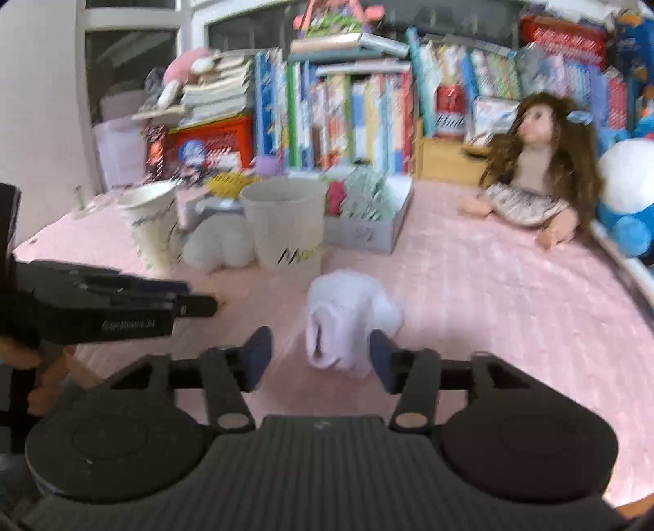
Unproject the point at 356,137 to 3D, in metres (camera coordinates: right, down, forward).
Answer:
(0.074, -0.274, 0.639)

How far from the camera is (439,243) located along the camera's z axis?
13.53 inches

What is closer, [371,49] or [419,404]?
[419,404]

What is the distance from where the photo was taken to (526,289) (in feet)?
0.839

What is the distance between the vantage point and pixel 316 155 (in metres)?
0.669

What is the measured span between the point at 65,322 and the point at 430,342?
0.232m

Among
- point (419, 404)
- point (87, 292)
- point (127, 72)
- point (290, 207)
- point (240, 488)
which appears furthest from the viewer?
point (127, 72)

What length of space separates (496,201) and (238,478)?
18.12 inches

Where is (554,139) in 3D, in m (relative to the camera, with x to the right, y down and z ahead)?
(0.336, -0.176, 0.322)

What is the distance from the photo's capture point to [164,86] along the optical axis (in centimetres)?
69.3

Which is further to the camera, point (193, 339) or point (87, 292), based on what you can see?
point (193, 339)

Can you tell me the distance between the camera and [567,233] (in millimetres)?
297

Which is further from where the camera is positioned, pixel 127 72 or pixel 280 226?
pixel 127 72

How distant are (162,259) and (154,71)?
78.0 centimetres

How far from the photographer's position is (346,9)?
0.528 meters

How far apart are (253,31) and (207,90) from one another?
0.423 meters

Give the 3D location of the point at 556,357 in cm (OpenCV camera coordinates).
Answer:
(18.4, 7.6, 17.9)

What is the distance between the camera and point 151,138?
679 mm

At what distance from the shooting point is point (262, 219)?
23.3 cm

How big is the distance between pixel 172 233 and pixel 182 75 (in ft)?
1.895

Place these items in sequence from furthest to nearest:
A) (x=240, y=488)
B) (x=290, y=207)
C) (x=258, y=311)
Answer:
(x=258, y=311) > (x=290, y=207) > (x=240, y=488)

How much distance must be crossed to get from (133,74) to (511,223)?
3.336 ft

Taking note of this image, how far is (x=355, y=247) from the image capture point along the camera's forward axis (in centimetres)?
33.5
